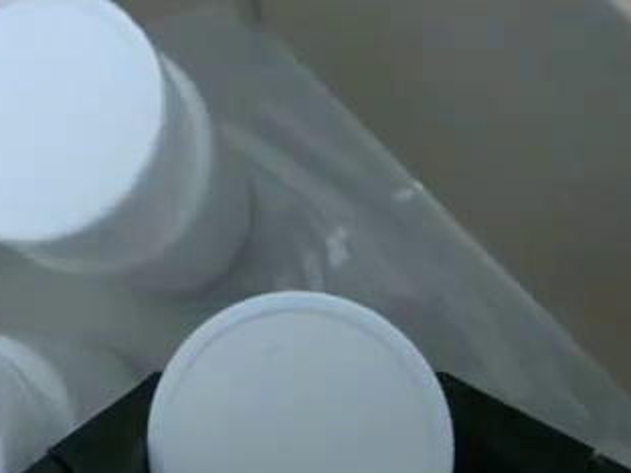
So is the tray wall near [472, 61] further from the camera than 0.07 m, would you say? Yes.
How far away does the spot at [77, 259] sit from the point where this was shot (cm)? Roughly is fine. 9 cm.
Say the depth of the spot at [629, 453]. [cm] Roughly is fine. 14 cm.
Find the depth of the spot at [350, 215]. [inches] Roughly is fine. 6 in.
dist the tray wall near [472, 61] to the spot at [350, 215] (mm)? 56 mm.
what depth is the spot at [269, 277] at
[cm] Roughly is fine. 15 cm.
